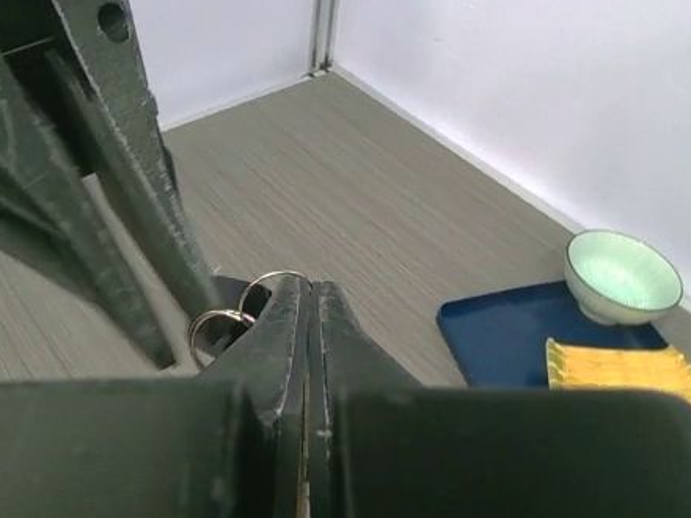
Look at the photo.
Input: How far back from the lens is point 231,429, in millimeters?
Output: approx. 39 mm
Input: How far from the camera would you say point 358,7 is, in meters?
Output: approx. 0.879 m
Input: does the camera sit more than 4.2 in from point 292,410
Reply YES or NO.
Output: NO
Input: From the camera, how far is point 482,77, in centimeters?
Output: approx. 77.4 cm
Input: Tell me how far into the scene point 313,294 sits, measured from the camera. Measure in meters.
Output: approx. 0.128 m
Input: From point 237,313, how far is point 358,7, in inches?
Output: approx. 32.5 in
